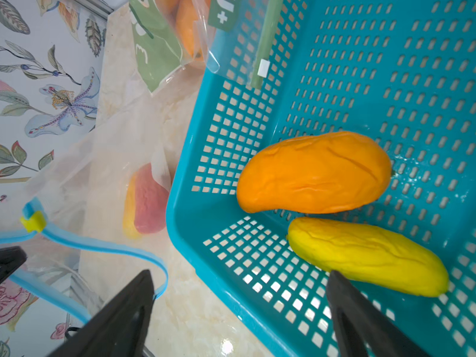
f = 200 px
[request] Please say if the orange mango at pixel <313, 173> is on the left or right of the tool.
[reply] Right
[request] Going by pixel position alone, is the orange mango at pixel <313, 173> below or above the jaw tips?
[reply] Above
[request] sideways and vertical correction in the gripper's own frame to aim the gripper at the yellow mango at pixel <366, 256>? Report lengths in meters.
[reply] Right by 0.099 meters / down by 0.042 meters
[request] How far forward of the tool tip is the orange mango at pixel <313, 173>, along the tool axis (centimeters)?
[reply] 9.1 centimeters
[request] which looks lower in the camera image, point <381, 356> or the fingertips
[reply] Point <381, 356>
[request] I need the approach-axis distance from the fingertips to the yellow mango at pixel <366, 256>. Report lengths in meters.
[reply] 0.054 meters
